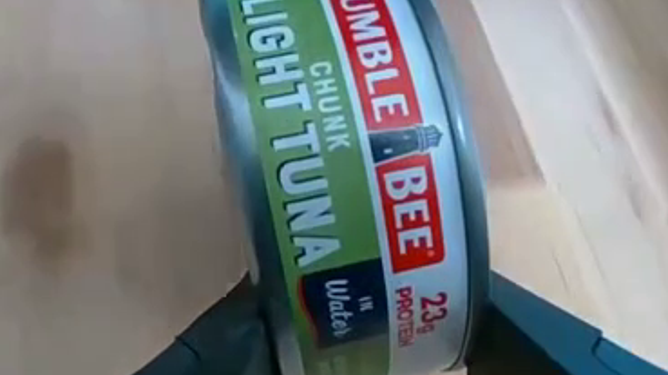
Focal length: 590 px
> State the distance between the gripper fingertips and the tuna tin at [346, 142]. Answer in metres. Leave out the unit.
0.039
